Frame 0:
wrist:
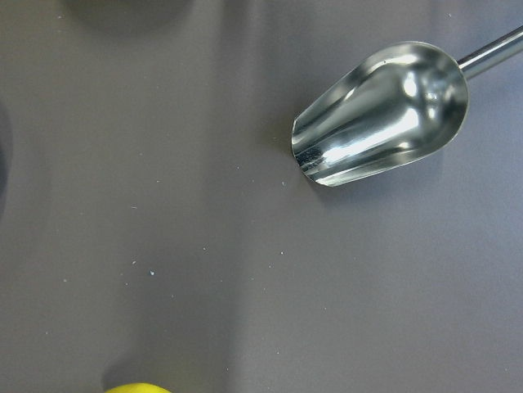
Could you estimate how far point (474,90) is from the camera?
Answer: approximately 348 millimetres
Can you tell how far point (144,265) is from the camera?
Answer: approximately 340 millimetres
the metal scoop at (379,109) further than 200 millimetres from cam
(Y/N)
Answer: Y
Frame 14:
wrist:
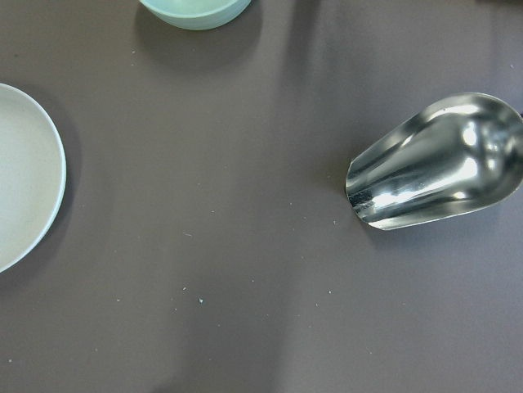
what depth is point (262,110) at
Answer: approximately 371 millimetres
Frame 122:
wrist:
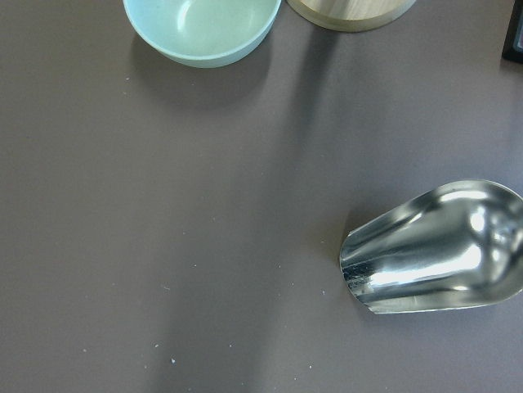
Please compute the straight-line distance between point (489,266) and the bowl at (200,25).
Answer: approximately 328 millimetres
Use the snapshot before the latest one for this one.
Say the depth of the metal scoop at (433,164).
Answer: approximately 326 millimetres
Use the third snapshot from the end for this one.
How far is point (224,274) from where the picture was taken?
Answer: approximately 338 millimetres
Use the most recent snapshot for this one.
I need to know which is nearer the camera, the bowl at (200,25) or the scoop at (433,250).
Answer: the scoop
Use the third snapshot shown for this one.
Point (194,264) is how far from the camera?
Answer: approximately 336 millimetres
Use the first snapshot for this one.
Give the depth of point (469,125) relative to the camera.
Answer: approximately 345 millimetres
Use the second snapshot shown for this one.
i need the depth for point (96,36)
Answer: approximately 402 millimetres
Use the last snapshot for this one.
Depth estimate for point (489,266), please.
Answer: approximately 297 millimetres
